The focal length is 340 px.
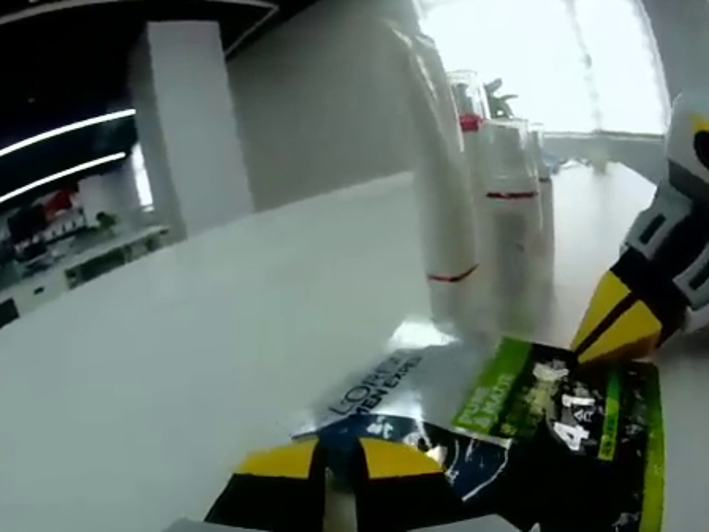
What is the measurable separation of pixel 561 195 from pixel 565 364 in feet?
1.74

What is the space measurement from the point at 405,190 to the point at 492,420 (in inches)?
30.02

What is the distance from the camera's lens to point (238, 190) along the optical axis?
106.24 inches

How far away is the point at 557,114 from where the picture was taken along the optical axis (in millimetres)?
1803

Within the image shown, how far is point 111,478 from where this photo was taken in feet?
0.35

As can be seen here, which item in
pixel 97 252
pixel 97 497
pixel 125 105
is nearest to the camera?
pixel 97 497

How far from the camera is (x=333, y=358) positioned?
0.19 metres

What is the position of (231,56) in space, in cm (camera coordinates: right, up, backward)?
(-130.0, 234.7, -300.5)

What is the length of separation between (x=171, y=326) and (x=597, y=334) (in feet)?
1.06

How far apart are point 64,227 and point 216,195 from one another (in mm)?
3281

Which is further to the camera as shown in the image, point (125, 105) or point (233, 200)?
point (125, 105)

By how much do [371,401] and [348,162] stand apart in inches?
110.13

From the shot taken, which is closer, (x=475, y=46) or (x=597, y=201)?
(x=597, y=201)

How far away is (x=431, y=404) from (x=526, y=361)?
0.179 ft

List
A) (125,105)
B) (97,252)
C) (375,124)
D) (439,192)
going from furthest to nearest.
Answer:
(125,105), (375,124), (97,252), (439,192)

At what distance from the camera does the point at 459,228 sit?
0.18m

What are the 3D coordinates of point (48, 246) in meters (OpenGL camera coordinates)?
(-4.336, 0.375, -3.288)

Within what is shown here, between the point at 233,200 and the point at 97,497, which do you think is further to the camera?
the point at 233,200

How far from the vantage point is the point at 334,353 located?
19.5 cm

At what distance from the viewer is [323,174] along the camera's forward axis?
2971 mm

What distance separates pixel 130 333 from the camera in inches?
11.04

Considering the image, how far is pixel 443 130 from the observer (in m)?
0.17

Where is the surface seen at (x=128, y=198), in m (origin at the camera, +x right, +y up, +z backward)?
(-3.494, 1.115, -4.322)
